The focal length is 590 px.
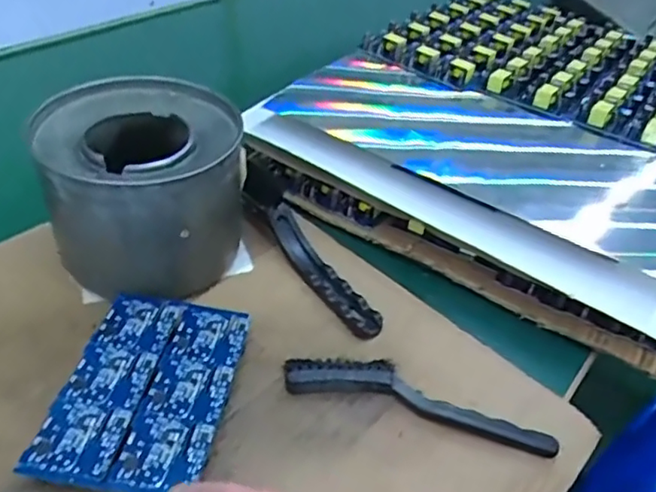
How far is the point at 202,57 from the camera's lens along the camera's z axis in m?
1.160

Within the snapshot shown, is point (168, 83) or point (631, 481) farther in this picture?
point (631, 481)

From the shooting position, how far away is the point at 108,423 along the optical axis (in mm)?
334

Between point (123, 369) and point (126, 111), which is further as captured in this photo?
point (126, 111)

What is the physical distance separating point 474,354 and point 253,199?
21.5 centimetres

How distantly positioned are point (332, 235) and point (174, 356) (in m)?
0.191

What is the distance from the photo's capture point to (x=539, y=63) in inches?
24.72

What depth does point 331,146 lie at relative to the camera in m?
0.508

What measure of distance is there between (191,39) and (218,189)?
82.7 cm

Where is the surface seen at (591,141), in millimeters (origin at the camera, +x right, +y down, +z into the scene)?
(245, -98, 544)

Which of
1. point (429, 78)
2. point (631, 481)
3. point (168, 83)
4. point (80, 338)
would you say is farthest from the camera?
point (631, 481)

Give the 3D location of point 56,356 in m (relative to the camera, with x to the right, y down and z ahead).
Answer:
(-0.180, 0.073, 0.388)

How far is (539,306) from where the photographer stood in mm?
455

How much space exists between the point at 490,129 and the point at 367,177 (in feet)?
0.446

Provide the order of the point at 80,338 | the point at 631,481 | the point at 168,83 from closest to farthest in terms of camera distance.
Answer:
the point at 80,338, the point at 168,83, the point at 631,481

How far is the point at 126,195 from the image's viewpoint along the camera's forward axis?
0.357 metres

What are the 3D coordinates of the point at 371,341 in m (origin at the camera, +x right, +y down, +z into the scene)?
(0.031, 0.068, 0.418)

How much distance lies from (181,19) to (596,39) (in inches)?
27.69

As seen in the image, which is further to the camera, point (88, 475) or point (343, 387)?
point (343, 387)

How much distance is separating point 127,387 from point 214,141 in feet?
0.600

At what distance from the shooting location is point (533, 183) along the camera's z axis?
470mm

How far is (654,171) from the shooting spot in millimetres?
506

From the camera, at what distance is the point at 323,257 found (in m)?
0.475
